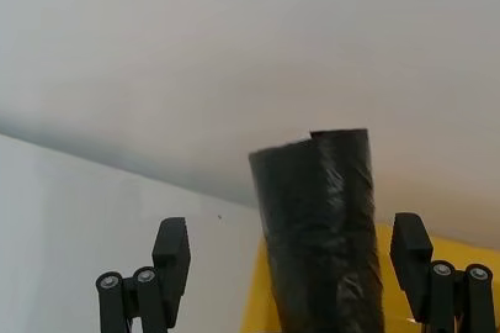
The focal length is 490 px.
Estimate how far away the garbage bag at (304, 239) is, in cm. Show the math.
Actual size ≈ 4.2 cm
Opposite edges: (266, 243), (374, 233)
Apparent size = sqrt((374 - 266)^2 + (243 - 233)^2) = 108 px
Depth = focal length * actual size / apparent size = 490 * 4.2 / 108 = 19.1 cm
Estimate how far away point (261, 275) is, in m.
0.222
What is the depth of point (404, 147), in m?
0.252
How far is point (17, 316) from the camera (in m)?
0.262
